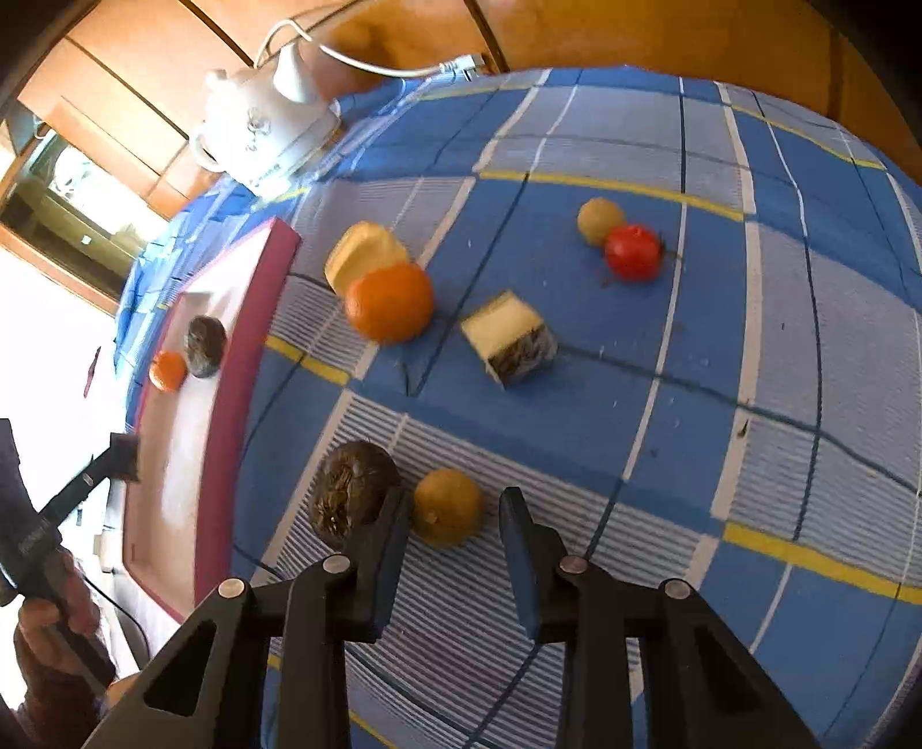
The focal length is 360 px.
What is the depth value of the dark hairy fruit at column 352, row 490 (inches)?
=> Approximately 4.6 inches.
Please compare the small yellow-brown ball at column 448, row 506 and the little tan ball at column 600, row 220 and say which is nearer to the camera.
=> The small yellow-brown ball.
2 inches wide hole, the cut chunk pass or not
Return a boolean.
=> True
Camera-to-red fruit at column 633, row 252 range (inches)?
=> Approximately 4.9 inches.
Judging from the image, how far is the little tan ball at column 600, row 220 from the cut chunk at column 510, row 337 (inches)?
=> Approximately 3.1 inches.
